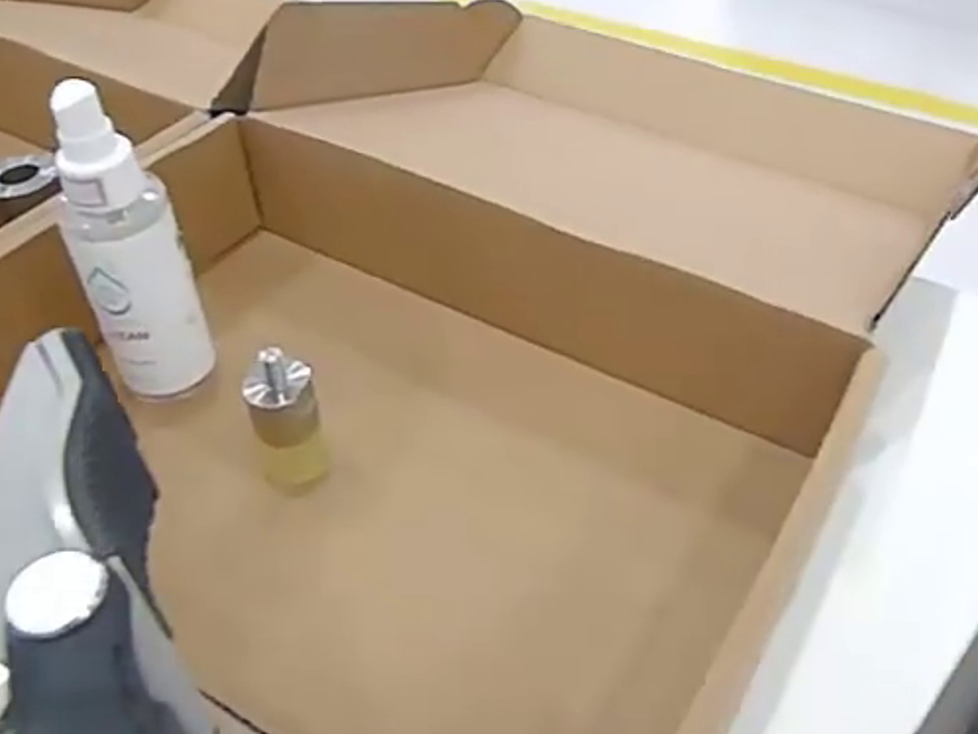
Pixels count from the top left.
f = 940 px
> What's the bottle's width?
The real-world width of the bottle is close to 4.0 cm.
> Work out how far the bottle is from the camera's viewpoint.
The depth of the bottle is 35.0 cm.
